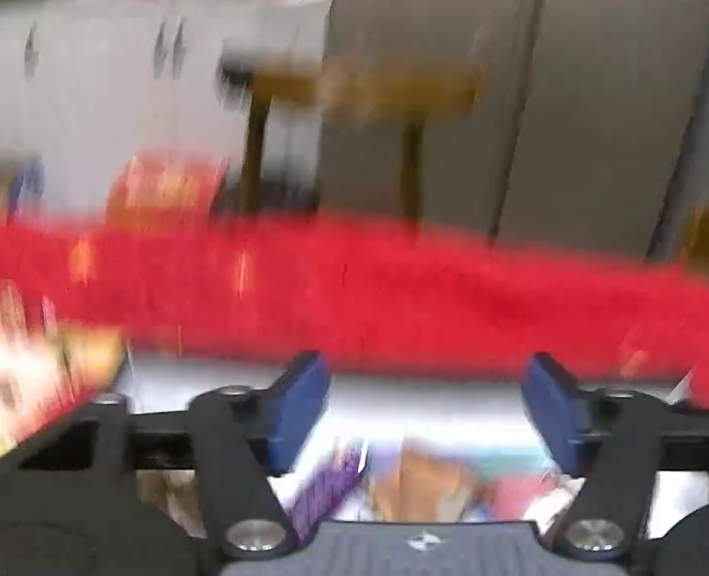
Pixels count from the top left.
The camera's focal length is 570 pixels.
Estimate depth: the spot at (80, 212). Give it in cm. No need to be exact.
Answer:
I'd say 193 centimeters.
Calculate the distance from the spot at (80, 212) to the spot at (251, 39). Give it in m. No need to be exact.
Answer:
roughly 0.92 meters
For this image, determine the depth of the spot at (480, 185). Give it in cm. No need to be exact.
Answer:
It's roughly 140 centimeters from the lens.
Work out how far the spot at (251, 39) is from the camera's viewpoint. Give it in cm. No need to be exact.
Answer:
Its depth is about 157 centimeters.
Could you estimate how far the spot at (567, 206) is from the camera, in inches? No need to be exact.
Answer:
Roughly 56 inches from the viewpoint.
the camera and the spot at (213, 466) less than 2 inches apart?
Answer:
no
